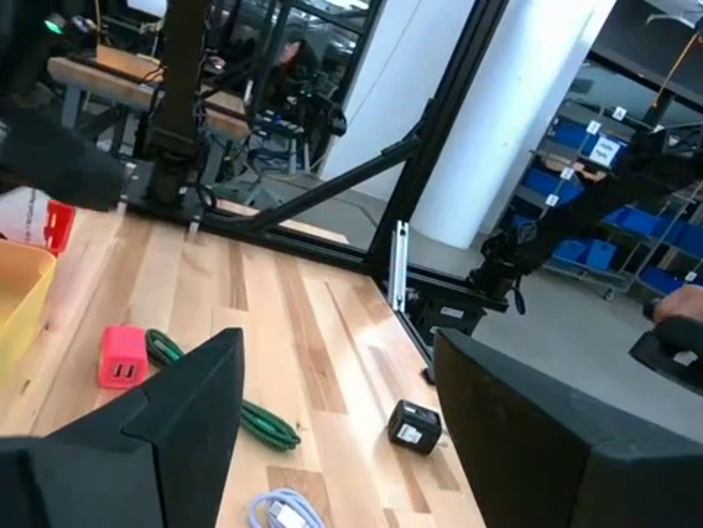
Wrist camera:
Operator: What side-to-side motion aligns the claw with the pink charger block located at [125, 361] in mm?
Robot: Left 145 mm
Operator: Horizontal alignment with the white carded package located at [10, 217] requires moving which way, left or right?
Robot: Left
Operator: As viewed from the wrist camera, by how much is the pink charger block located at [125, 361] above or below the gripper's line in mm?
Robot: Down 137 mm
